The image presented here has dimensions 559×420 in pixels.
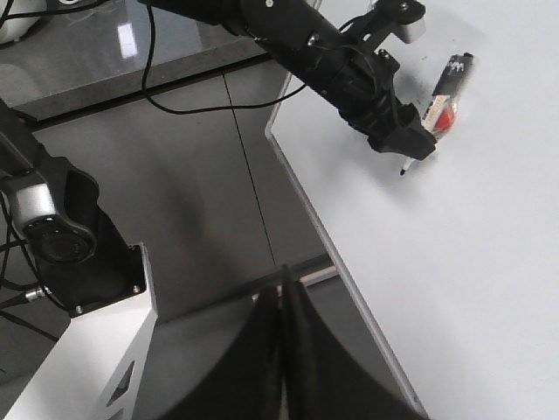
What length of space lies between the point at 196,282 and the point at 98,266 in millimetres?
780

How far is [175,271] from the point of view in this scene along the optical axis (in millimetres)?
1191

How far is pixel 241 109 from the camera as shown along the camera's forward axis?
896mm

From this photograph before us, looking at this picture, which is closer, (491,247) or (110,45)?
(491,247)

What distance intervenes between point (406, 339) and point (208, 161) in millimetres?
607

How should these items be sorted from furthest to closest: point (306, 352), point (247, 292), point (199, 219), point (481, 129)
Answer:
point (247, 292), point (199, 219), point (481, 129), point (306, 352)

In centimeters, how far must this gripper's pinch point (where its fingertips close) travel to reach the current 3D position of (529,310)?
33.5

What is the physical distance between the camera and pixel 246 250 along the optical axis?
1.202 metres

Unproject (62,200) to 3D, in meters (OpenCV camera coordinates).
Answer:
(-0.201, 0.001, 0.407)

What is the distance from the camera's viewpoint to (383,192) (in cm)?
55.4

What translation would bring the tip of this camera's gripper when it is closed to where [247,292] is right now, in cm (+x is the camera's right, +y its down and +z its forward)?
(-9.4, 25.8, 122.9)

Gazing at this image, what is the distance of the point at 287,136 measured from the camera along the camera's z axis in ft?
2.613

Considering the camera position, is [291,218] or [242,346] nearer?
[242,346]

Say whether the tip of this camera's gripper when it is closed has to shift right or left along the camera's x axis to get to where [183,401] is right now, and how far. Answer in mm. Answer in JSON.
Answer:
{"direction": "left", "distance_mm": 17}

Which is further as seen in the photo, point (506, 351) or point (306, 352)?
point (506, 351)

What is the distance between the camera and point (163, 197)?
3.270 feet

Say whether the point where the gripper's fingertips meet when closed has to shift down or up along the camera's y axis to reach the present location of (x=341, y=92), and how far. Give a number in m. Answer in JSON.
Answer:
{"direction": "up", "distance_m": 0.133}

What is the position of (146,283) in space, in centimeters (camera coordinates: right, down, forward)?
(-16.4, 10.5, 54.5)

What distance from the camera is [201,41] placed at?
2.640 feet

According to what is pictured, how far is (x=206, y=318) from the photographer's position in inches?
54.02

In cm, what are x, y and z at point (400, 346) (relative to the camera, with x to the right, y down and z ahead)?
(14.3, 16.9, 50.2)

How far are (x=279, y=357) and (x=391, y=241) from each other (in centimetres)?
46.8

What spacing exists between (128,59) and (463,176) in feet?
2.024

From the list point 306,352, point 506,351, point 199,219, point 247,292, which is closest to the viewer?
point 306,352

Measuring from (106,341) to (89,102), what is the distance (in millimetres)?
452

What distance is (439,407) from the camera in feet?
1.455

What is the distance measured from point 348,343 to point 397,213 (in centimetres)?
78.4
